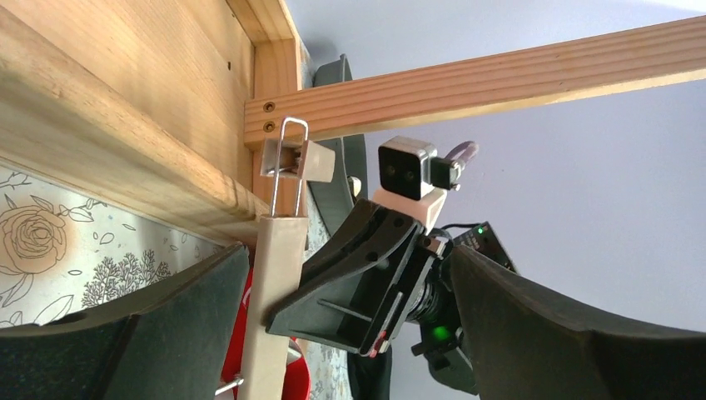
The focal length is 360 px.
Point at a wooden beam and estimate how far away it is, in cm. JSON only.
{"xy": [653, 56], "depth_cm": 27.1}
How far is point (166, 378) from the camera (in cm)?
8.4
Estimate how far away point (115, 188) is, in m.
0.159
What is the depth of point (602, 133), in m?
0.796
